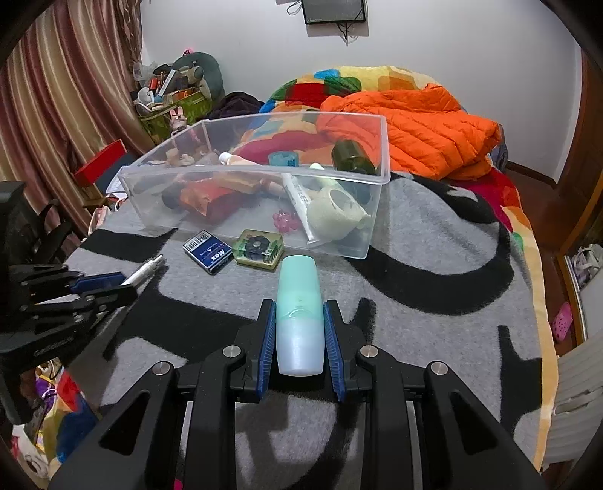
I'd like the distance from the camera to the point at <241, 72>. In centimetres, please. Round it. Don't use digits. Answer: One hundred forty centimetres
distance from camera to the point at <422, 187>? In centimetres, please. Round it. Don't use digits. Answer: Twenty-one centimetres
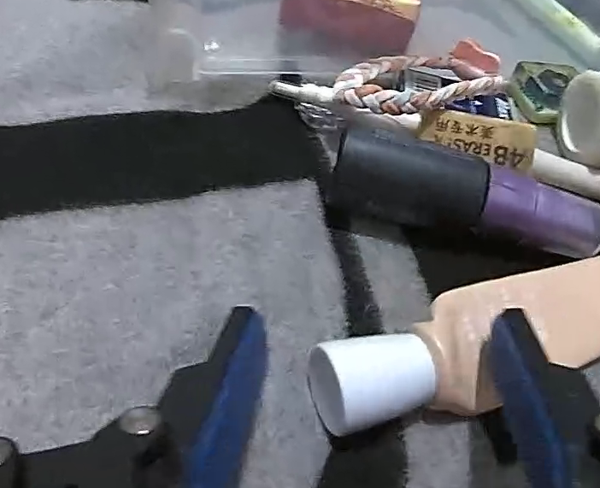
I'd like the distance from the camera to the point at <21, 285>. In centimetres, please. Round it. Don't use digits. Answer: Thirteen centimetres
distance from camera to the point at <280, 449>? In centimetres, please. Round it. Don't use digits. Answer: Twelve centimetres
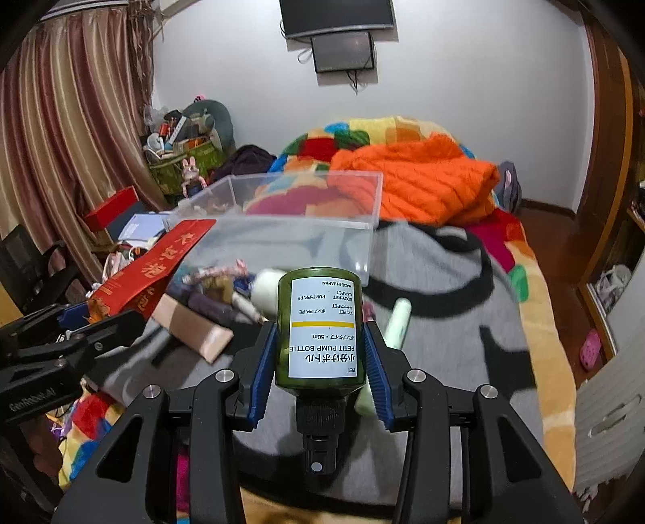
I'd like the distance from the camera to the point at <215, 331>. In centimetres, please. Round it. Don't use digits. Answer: Twenty centimetres
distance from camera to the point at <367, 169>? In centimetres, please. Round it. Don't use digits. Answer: Sixty-one centimetres
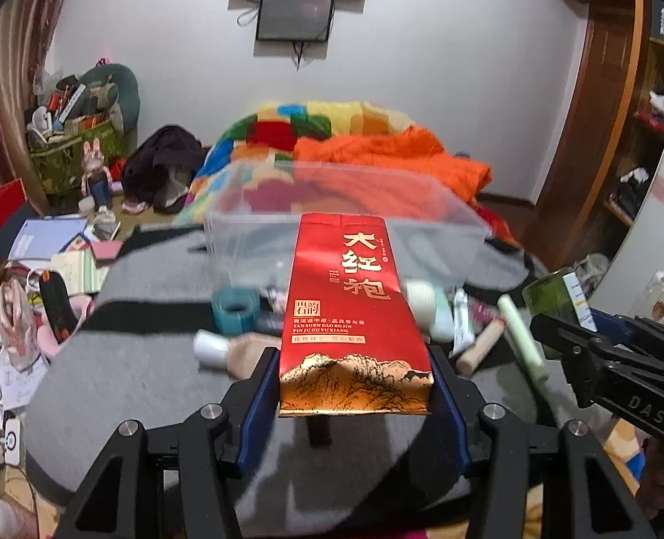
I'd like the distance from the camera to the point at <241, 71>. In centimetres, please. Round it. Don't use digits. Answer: One hundred forty-one centimetres
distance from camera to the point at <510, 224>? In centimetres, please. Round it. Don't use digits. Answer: Two hundred two centimetres
